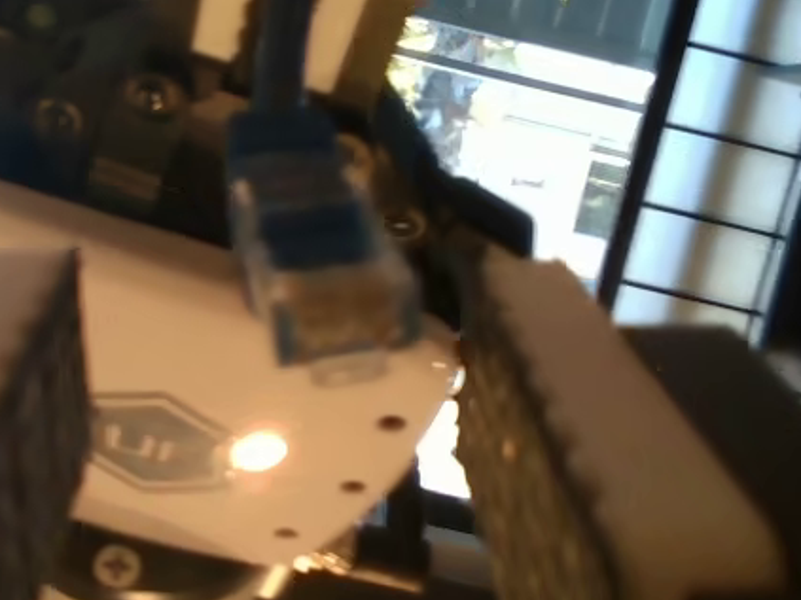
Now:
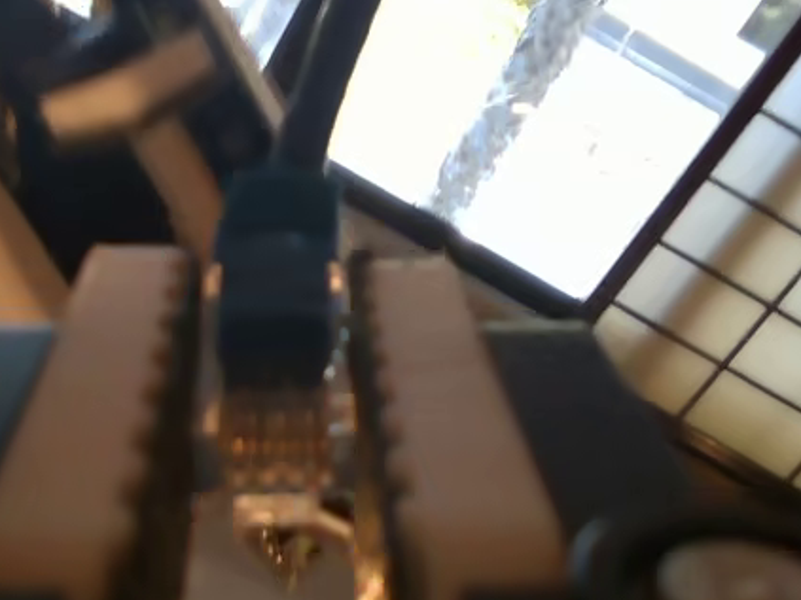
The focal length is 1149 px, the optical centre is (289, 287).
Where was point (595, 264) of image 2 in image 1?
hidden
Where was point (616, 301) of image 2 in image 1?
hidden
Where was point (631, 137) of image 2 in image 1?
hidden
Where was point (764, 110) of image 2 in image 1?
[627, 283]
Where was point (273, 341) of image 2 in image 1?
moved
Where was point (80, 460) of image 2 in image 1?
moved
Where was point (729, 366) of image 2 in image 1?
hidden
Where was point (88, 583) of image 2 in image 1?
on the gripper
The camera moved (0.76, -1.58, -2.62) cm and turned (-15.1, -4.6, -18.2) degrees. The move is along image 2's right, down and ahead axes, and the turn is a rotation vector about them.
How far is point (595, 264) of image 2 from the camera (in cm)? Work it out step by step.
Same point in image 1: hidden, so can't triangulate
Depth by eye ≈ 233.0 cm
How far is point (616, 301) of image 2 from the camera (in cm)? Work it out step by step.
Same point in image 1: hidden, so can't triangulate
Depth by eye ≈ 234.6 cm
